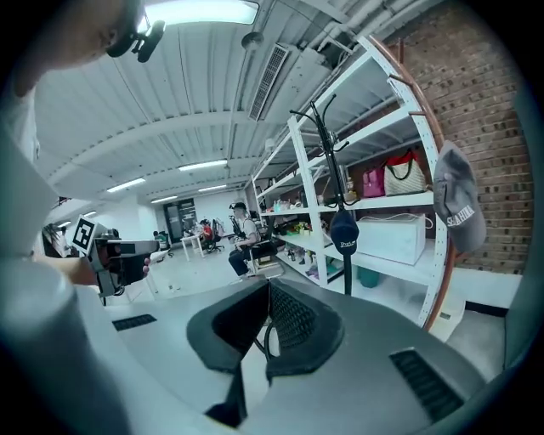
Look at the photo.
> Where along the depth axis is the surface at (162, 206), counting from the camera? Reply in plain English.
The surface at (162, 206) appears at a camera distance of 198.8 in.
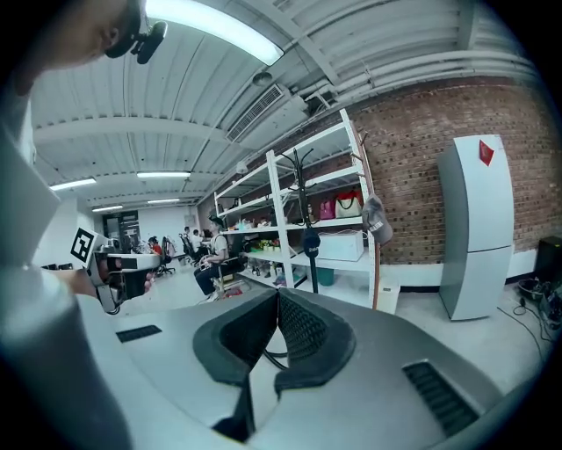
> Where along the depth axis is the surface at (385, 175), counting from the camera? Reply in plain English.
The surface at (385, 175) appears at a camera distance of 51.4 in.
